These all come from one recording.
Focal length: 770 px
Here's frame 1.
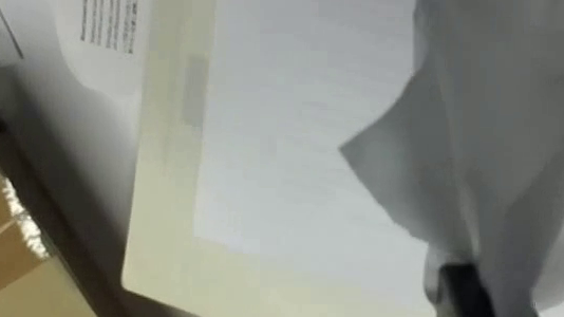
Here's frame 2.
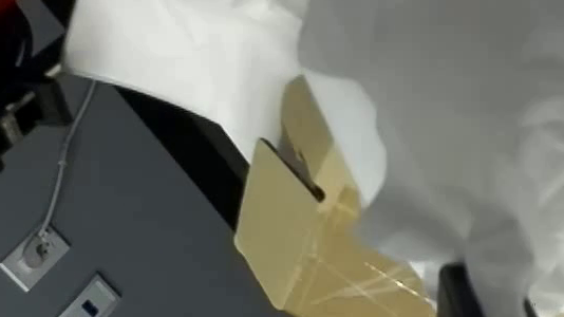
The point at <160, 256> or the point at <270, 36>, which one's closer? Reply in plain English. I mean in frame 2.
The closer one is the point at <270, 36>.

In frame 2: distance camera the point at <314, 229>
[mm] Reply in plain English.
273 mm from the camera.

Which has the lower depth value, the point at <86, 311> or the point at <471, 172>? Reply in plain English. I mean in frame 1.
It's the point at <471, 172>.

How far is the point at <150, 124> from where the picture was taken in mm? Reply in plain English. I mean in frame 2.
Looks like 1549 mm.

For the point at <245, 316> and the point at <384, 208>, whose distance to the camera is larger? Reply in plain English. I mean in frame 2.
That's the point at <245, 316>.

